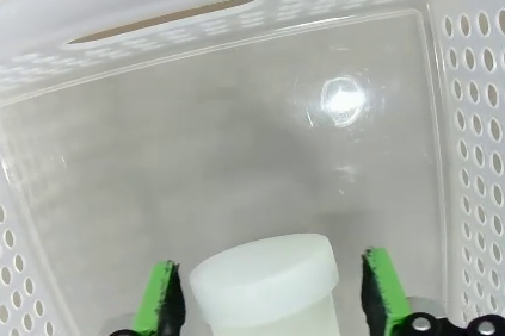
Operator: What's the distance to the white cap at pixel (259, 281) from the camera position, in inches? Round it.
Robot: 5 inches.
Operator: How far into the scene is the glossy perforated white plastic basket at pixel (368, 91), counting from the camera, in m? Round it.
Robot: I'd say 0.16 metres.
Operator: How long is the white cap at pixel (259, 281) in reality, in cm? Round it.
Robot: Somewhere around 5 centimetres.
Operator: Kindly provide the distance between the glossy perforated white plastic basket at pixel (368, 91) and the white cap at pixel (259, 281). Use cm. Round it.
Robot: I get 8 centimetres.
